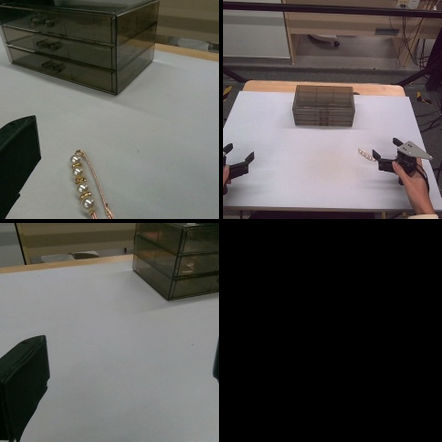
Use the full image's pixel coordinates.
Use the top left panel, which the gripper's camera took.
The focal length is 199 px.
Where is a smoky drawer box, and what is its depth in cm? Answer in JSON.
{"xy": [78, 38], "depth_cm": 25.8}
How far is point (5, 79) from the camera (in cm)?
32.1
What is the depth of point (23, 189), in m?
0.166
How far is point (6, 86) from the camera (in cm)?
30.5
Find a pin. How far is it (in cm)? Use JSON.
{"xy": [84, 188], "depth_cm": 16.0}
